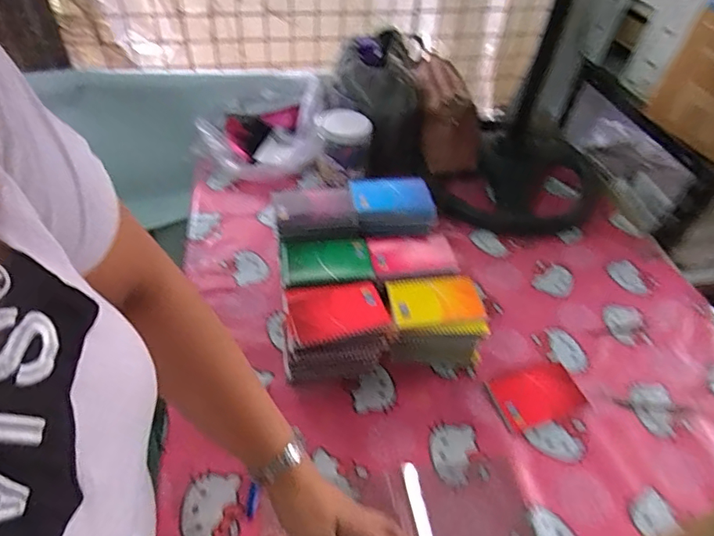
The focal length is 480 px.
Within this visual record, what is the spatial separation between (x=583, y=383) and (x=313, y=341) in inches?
16.35

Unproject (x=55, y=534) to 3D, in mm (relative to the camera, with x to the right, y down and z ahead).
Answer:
(-131, 116, 207)

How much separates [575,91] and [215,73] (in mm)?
879

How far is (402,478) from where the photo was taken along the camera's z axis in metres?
0.608

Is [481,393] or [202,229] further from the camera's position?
[202,229]

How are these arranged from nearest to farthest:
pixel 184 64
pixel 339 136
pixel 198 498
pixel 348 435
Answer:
pixel 198 498
pixel 348 435
pixel 339 136
pixel 184 64

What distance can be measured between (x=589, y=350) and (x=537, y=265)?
0.625ft

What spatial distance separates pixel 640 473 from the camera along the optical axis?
25.07 inches

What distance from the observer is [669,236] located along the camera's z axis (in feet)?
3.068

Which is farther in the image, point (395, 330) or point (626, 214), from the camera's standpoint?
point (626, 214)

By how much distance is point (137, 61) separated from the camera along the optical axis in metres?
0.974

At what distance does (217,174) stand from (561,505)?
2.779 feet

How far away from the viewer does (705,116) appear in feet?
2.753

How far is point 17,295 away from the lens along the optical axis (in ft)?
0.708

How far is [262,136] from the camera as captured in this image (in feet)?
3.445

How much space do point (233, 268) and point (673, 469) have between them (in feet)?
2.366

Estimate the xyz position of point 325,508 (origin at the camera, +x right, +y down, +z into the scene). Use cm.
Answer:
(-2.8, 21.2, 42.4)

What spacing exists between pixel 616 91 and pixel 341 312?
871 millimetres

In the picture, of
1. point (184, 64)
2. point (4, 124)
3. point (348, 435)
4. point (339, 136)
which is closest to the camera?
point (4, 124)

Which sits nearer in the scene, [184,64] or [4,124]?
[4,124]

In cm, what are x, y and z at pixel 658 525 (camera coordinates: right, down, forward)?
(36.8, 31.4, 58.7)

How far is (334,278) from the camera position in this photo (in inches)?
28.03

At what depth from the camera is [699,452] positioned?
65.5 centimetres
